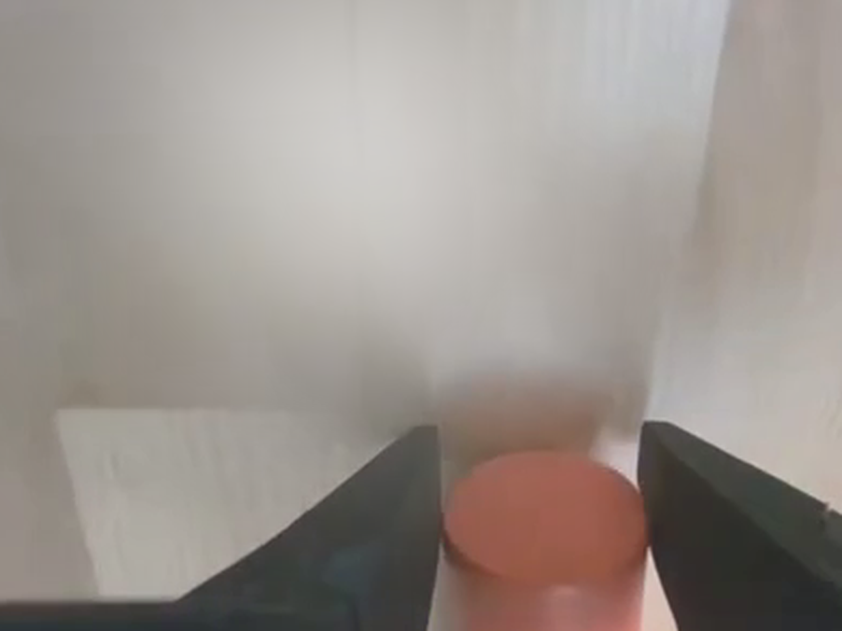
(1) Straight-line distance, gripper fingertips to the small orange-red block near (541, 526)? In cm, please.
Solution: 1.6
